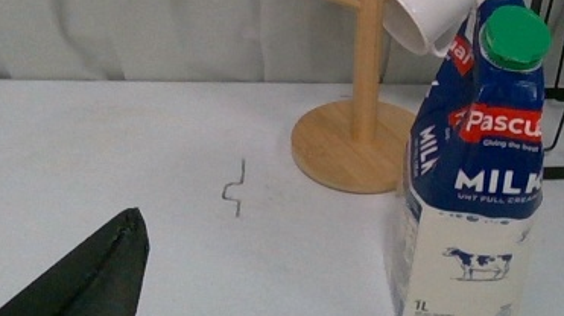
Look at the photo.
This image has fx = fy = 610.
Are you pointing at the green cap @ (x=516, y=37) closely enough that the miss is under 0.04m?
No

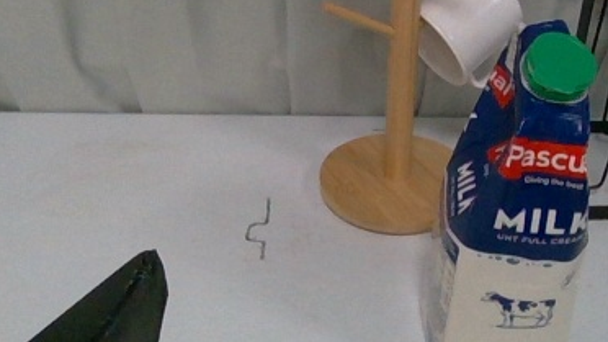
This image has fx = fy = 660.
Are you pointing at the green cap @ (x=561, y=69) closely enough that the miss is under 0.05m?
No

